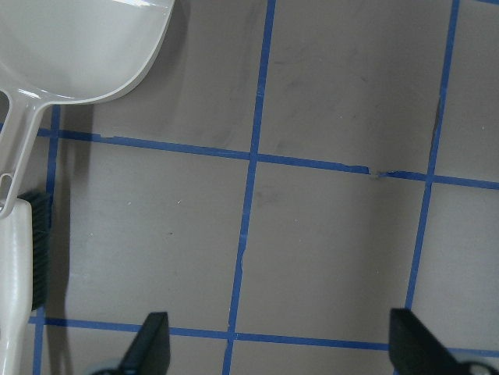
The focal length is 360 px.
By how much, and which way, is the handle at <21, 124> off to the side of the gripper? 24.9 centimeters to the left
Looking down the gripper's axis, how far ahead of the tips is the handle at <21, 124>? 22.0 centimeters
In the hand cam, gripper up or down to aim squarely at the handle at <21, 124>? up
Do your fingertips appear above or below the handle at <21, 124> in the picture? below
